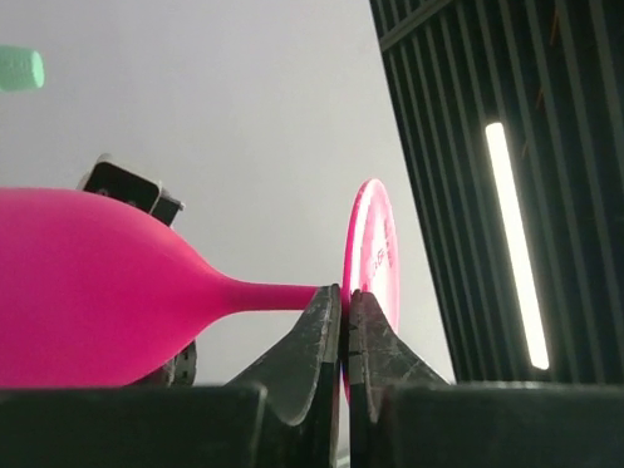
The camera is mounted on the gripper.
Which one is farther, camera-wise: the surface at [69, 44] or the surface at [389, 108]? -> surface at [389, 108]
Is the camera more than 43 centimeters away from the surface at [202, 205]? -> yes
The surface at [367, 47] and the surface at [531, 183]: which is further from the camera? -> surface at [531, 183]
